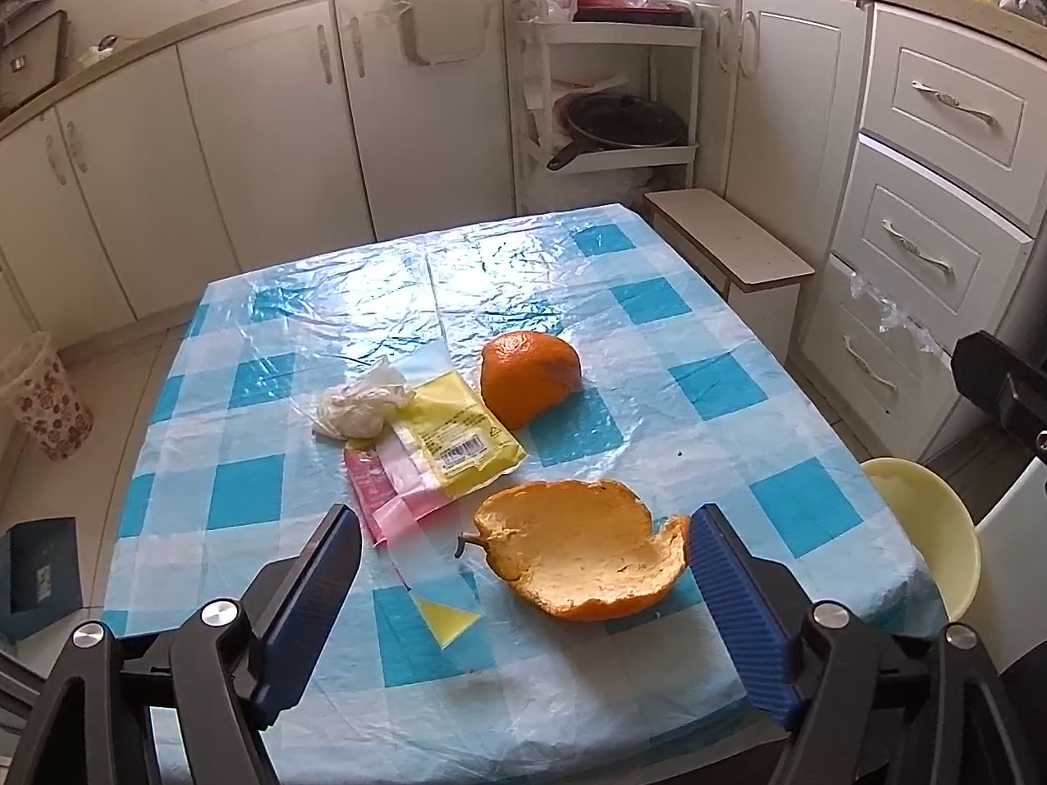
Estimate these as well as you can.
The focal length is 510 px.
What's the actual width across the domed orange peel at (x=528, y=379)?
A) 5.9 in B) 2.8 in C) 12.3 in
B
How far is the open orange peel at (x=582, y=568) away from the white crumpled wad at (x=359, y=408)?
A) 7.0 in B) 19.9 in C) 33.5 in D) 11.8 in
A
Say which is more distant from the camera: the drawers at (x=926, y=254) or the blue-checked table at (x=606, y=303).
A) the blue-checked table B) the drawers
B
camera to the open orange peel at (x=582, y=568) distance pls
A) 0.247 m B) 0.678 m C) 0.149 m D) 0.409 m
A
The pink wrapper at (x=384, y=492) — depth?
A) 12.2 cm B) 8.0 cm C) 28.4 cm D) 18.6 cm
C
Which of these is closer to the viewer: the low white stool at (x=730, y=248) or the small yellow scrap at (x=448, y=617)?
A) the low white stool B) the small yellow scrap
B
